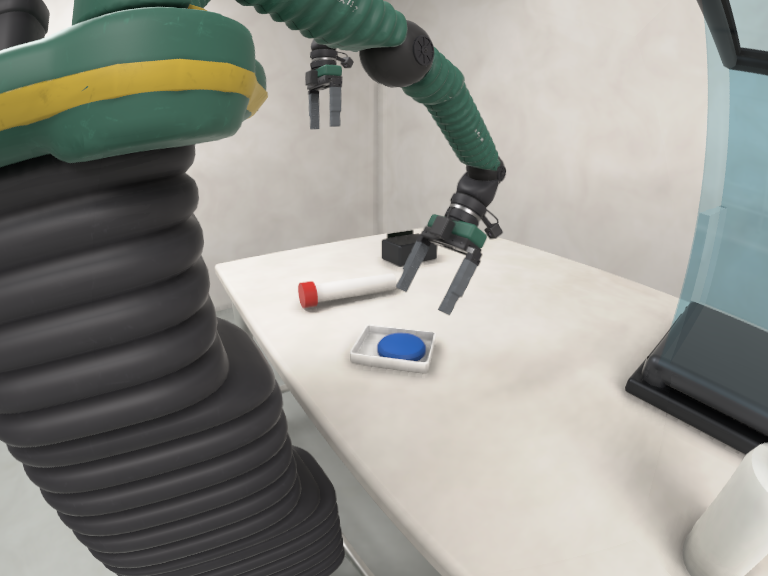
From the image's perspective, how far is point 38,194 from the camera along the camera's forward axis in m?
0.215

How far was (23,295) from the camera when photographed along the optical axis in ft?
0.738

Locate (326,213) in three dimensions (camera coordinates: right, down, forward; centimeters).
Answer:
(-50.5, -65.5, 320.1)

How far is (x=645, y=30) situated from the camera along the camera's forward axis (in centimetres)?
117.6

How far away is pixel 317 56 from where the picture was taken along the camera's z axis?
0.773 m

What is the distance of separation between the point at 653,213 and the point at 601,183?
1.074ft

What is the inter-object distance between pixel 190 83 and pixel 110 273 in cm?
19.5

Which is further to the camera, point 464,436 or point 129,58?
point 464,436

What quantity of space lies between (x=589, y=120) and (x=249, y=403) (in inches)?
78.90

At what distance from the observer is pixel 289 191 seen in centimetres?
294.1

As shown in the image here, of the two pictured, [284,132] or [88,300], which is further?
[284,132]

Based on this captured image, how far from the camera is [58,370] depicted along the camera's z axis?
0.872 feet

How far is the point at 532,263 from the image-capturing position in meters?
1.360

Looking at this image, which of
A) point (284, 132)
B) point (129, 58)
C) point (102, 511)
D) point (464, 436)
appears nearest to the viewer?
point (129, 58)

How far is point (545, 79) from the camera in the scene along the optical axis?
1752 millimetres

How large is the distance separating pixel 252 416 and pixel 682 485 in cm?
65.0

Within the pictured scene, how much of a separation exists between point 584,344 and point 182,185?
861mm

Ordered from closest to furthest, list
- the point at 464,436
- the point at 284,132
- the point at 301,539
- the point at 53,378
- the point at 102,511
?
the point at 53,378 → the point at 102,511 → the point at 464,436 → the point at 301,539 → the point at 284,132

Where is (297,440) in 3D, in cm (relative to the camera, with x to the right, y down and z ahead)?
(-40.6, 71.6, 161.7)

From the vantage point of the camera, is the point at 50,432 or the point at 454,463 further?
the point at 454,463

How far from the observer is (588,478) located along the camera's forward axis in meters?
0.439

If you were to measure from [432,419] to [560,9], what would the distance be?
2187 millimetres

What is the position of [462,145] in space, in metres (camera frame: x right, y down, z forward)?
(0.126, -0.229, 0.559)
